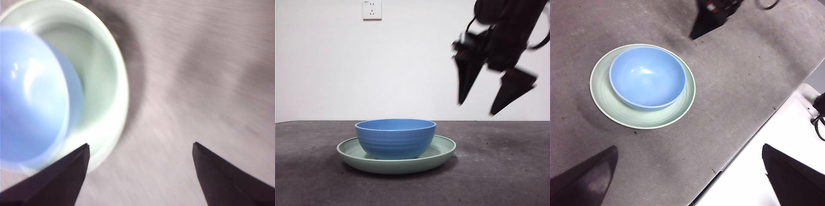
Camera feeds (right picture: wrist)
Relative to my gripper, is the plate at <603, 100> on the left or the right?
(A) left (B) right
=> (A)
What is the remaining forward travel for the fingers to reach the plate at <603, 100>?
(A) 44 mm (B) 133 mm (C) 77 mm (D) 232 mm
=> (D)
